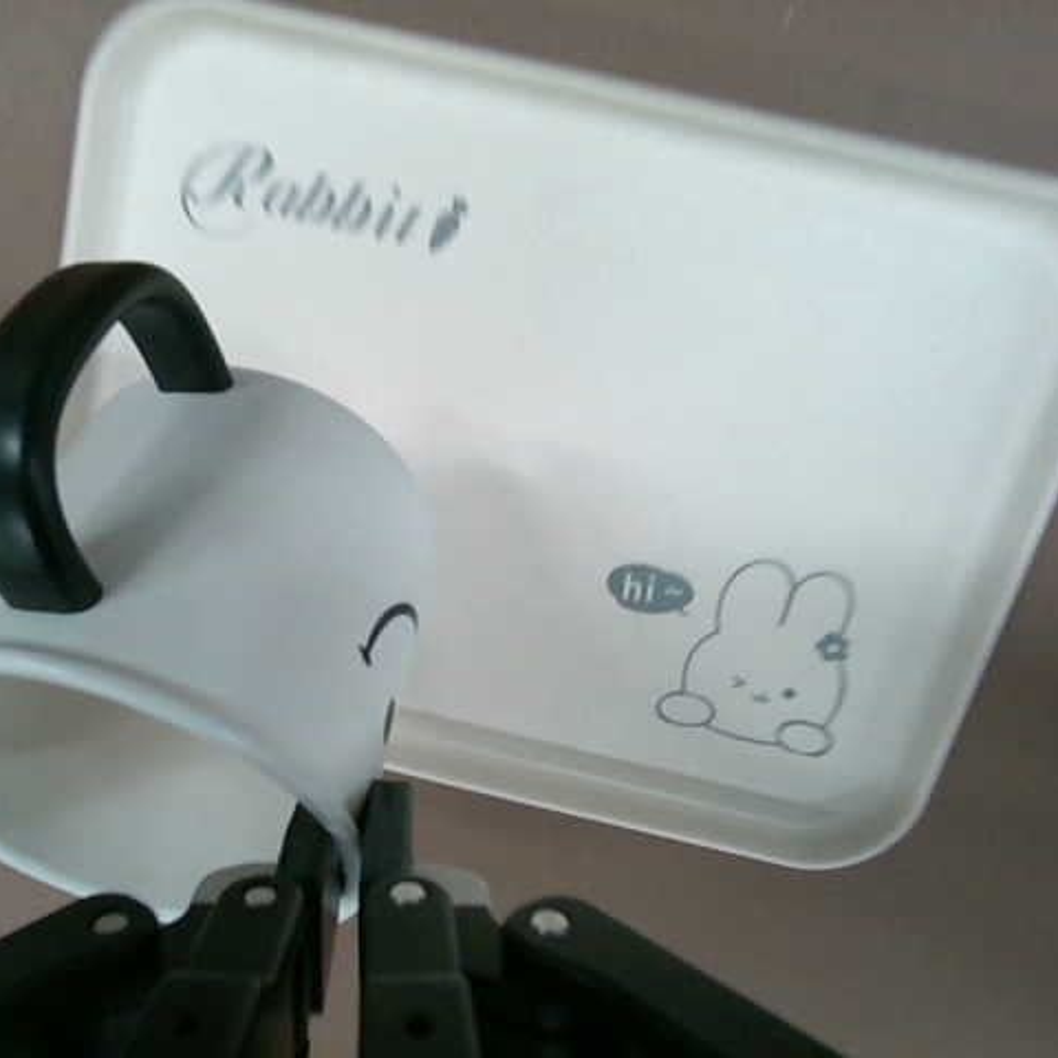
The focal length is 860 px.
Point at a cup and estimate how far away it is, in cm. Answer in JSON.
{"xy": [168, 662], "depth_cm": 12.8}
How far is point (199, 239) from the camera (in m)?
0.262
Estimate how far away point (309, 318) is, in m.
0.265
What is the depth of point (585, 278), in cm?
25.6
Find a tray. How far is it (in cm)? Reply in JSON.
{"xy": [737, 384], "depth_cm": 25.9}
